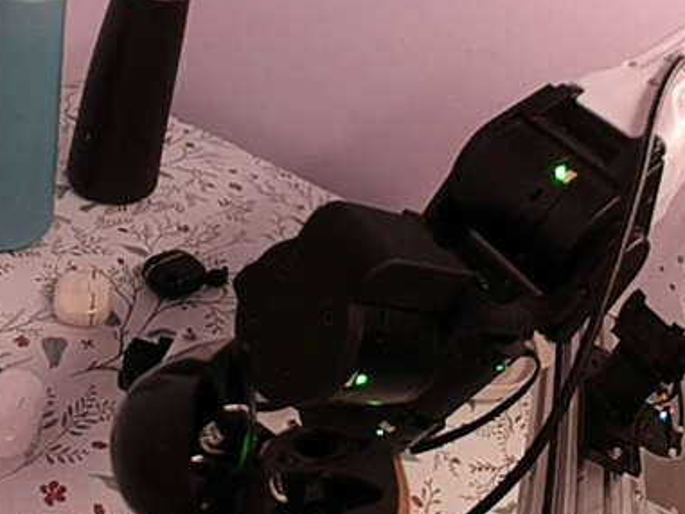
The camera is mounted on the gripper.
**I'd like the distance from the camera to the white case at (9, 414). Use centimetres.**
31.8 cm

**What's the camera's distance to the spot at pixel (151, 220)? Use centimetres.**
58.9 cm

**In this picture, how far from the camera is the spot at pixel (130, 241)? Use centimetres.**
54.5 cm

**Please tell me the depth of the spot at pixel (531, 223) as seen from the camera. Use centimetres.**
22.7 cm

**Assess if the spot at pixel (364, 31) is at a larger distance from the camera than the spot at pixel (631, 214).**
Yes

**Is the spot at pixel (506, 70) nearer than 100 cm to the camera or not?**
Yes

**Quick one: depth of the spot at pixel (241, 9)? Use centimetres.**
77.7 cm

